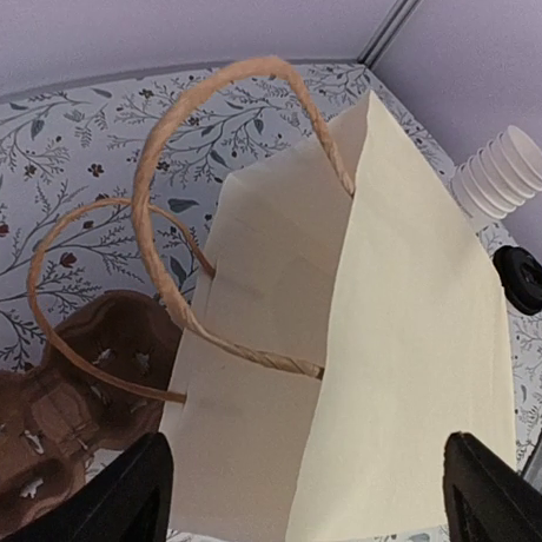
After turning the picture upside down, would the black lid near (526, 282) end up nearer the bottom edge than the brown cup carrier near (18, 436)?
Answer: yes
Which direction, right or left, must x grow across the image so that the brown cup carrier near (18, 436) gets a larger x than the black lid near (526, 282)?
Answer: left
Someone ordered these by distance from the lens, farthest first: the brown cup carrier near (18, 436), then the black lid near (526, 282). Is that wrong or correct?
Answer: wrong
Suppose a check flags an error unless the brown cup carrier near (18, 436) sits left of the gripper from the camera's view. Would the check pass?
Answer: yes
Pulled directly away from the camera, would the brown cup carrier near (18, 436) lead the way ahead of the black lid near (526, 282)?
Answer: no
